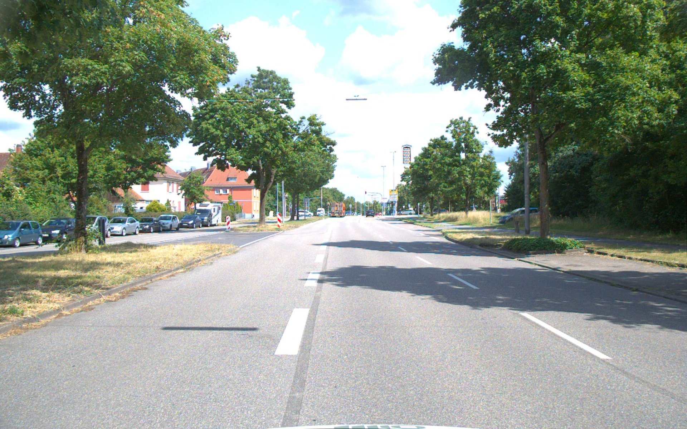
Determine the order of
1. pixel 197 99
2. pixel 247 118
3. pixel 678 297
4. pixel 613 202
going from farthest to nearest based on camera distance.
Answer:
1. pixel 247 118
2. pixel 613 202
3. pixel 197 99
4. pixel 678 297

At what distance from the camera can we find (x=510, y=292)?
11.8m

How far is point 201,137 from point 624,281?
40717mm

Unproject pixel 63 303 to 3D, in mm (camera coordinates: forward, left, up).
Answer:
(9231, 4557, -1404)

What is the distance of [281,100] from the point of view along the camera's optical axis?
1993 inches

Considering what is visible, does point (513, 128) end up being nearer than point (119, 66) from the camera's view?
No

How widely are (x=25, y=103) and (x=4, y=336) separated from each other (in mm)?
16126

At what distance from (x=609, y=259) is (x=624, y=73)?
6.27 m

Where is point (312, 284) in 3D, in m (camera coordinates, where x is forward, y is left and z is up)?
(12.98, 0.81, -1.56)

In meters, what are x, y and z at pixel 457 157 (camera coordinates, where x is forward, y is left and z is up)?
(74.84, -13.97, 6.65)

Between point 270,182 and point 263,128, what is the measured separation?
1027 centimetres

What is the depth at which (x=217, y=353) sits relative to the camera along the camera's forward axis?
21.5ft

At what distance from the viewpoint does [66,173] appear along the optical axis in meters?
41.7

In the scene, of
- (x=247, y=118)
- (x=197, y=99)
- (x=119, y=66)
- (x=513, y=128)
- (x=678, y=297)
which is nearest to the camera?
(x=678, y=297)

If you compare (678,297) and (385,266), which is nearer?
(678,297)

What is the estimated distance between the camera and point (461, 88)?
25.7 meters

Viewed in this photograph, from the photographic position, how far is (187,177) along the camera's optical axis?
253 ft

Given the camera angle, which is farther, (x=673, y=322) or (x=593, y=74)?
(x=593, y=74)

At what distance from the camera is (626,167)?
34.5 m

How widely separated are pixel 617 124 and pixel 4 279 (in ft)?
58.5

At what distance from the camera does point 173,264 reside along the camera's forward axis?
51.0ft

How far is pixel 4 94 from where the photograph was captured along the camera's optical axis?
1983cm

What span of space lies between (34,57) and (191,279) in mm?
6729
